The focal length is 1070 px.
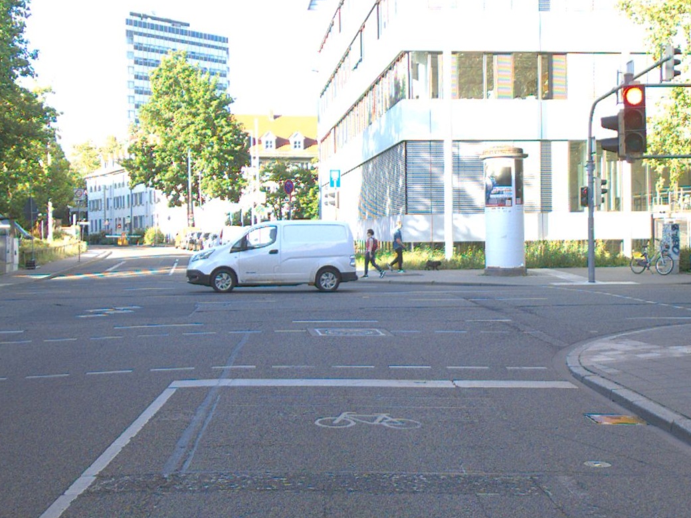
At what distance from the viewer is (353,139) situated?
69130 millimetres

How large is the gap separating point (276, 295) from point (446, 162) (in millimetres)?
22998

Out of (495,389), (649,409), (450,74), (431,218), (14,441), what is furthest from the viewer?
(431,218)

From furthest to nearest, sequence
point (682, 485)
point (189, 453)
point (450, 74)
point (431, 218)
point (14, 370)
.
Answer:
point (431, 218) → point (450, 74) → point (14, 370) → point (189, 453) → point (682, 485)

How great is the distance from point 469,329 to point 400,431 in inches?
337

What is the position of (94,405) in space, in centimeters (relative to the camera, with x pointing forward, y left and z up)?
(1009, 233, -130)

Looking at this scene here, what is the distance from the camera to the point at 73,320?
65.4 ft

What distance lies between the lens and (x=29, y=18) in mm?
35944

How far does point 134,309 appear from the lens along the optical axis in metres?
22.2

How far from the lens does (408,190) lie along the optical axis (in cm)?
4696

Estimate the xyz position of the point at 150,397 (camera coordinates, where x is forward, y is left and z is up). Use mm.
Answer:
(10522, 1893, -1281)

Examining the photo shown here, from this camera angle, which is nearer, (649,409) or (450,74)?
(649,409)

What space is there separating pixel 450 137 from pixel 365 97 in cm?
1986

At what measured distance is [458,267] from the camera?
1567 inches

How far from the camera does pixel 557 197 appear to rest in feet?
157

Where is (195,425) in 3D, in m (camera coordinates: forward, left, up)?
(8.91, 1.23, -1.31)

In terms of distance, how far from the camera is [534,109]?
4738 centimetres

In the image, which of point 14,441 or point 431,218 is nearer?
point 14,441

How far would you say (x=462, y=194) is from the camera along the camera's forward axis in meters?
47.3

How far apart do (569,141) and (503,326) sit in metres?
31.8

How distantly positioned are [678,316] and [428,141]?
2849cm

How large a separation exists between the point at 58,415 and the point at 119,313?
11.9 metres
